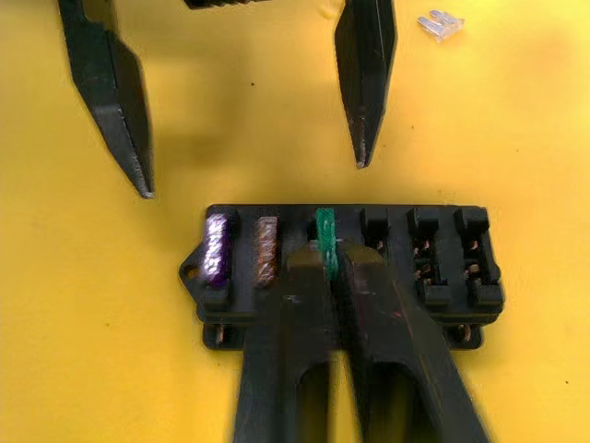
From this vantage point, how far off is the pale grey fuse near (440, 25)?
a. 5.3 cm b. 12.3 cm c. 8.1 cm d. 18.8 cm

d. 18.8 cm

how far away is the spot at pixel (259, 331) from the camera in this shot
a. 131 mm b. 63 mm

b. 63 mm

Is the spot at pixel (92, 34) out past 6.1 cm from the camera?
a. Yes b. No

a. Yes

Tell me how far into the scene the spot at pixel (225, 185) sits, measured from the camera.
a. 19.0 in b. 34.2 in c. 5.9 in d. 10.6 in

c. 5.9 in

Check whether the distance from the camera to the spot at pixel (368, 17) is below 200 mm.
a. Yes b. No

a. Yes

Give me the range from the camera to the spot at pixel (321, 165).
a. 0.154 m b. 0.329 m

a. 0.154 m

